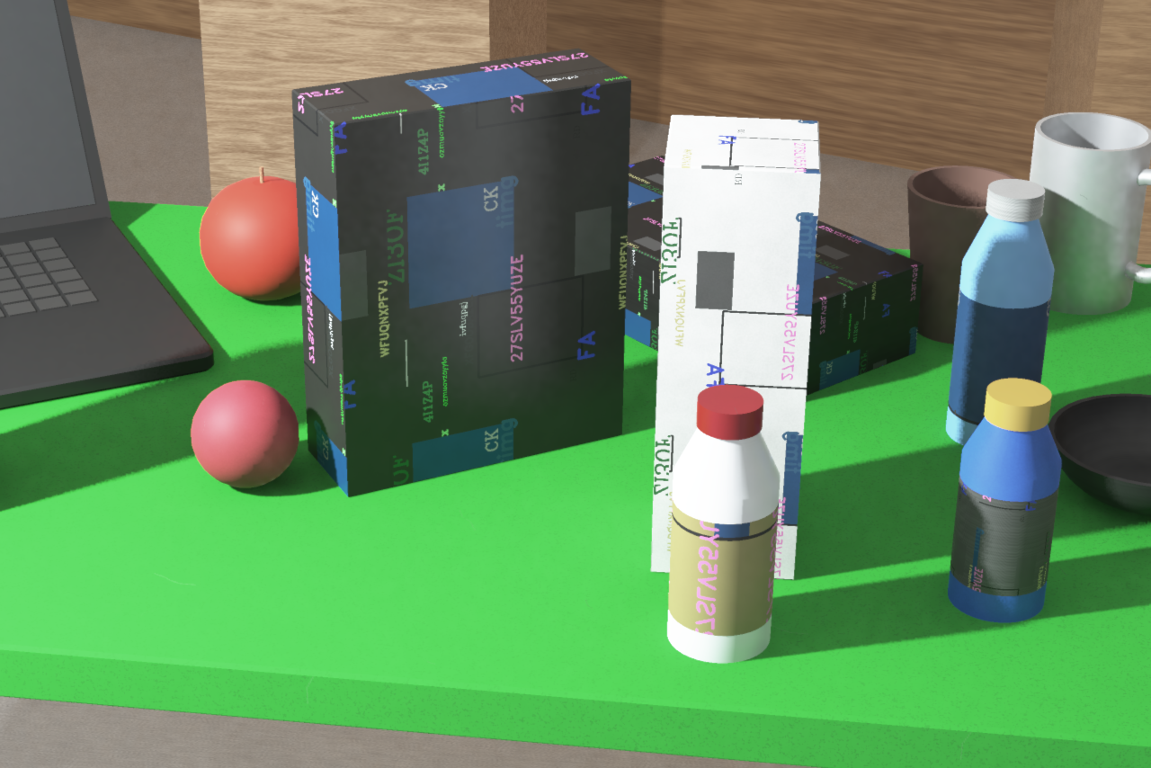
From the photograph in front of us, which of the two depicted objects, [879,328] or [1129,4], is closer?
[879,328]

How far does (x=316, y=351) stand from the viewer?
45.57 inches

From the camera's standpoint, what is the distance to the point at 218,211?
135.0 cm

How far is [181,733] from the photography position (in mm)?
2394

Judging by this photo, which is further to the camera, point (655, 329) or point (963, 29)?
point (963, 29)

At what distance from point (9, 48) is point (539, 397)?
504 mm

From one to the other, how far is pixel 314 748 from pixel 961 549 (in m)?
1.434

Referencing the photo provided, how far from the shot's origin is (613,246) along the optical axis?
117.1 cm

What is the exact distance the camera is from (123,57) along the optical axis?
4519 mm

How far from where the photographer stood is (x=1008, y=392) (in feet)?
3.369

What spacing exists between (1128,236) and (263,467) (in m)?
0.571

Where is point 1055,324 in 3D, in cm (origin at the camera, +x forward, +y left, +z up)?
(136.8, -30.0, 3.7)

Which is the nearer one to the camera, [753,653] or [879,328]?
[753,653]

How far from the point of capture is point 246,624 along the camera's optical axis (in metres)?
1.046

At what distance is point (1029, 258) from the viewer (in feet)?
3.835

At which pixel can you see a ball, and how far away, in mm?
(245,433), 1132 mm

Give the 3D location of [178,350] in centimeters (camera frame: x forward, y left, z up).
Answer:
(128.9, 23.4, 2.0)

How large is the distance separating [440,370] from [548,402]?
7.1 centimetres
